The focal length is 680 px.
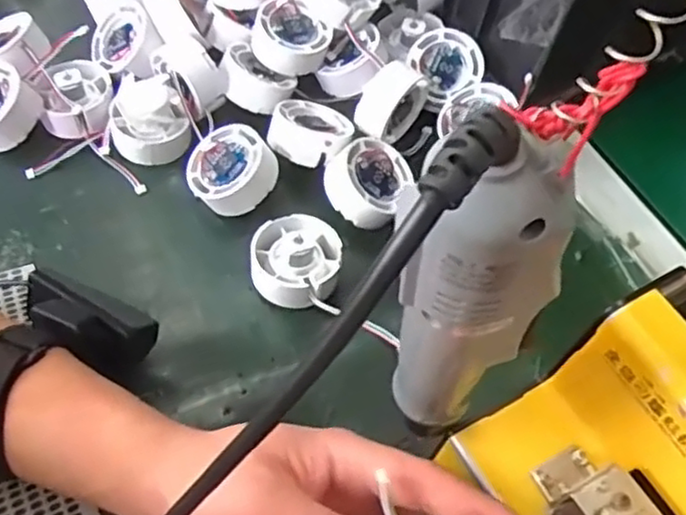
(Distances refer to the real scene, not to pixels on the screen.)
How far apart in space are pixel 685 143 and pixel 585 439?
0.53 meters

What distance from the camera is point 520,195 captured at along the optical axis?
153 millimetres

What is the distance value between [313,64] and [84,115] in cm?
16.4

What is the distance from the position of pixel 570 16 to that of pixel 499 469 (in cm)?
29.6

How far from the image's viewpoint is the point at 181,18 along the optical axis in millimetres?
471

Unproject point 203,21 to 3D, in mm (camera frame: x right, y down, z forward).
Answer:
(-103, -173, 496)

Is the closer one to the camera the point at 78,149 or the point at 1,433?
the point at 1,433

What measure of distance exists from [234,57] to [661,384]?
1.128 feet

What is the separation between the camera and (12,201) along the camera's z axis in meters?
0.43

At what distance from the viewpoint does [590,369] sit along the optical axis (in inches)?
11.32

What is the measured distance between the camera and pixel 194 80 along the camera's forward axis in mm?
449

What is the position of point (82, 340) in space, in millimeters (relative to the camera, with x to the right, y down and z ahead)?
(-130, 41, 332)

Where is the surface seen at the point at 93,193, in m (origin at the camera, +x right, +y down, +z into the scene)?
(-0.166, -0.042, 0.443)

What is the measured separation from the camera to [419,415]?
287mm

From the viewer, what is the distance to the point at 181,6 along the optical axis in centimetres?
48.1

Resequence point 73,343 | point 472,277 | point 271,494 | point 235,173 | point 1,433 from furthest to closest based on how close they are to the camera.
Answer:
point 235,173, point 73,343, point 1,433, point 271,494, point 472,277

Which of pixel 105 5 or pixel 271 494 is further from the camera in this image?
pixel 105 5

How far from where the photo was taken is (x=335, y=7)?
48.3 centimetres

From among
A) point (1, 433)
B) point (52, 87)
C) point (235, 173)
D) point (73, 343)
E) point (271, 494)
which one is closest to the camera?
point (271, 494)

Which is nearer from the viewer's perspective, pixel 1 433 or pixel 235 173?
pixel 1 433

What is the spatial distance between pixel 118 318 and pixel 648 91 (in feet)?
1.64

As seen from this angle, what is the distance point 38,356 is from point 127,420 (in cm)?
5.9

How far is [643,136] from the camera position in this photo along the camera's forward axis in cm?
69.0
